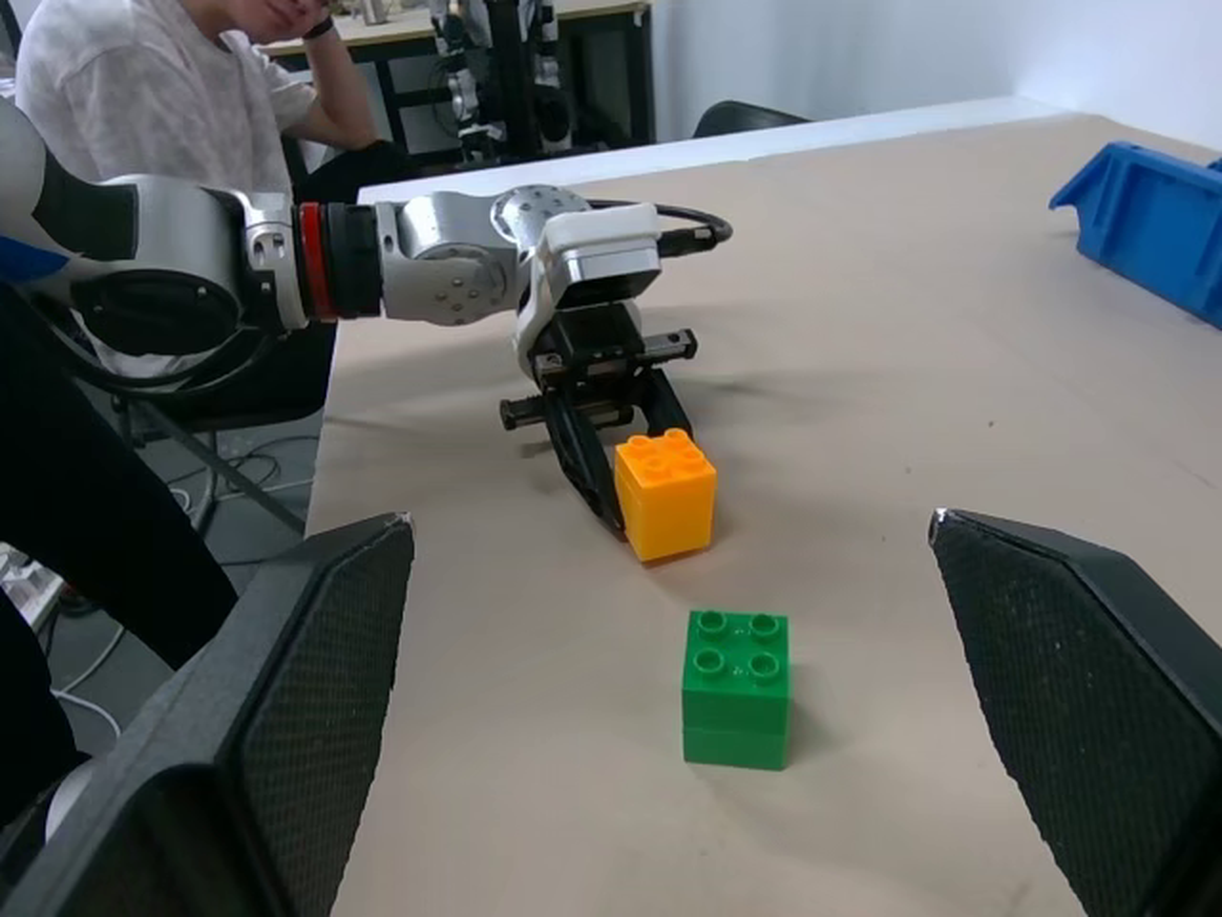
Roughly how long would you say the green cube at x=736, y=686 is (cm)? approx. 4.6 centimetres
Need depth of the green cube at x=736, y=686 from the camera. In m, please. approx. 0.216 metres
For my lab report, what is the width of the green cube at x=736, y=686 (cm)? approx. 3.1 centimetres
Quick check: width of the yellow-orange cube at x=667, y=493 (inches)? approx. 1.6 inches
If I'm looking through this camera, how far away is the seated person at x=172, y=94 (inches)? approx. 33.9 inches
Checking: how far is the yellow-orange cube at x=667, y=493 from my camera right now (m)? approx. 0.286 metres
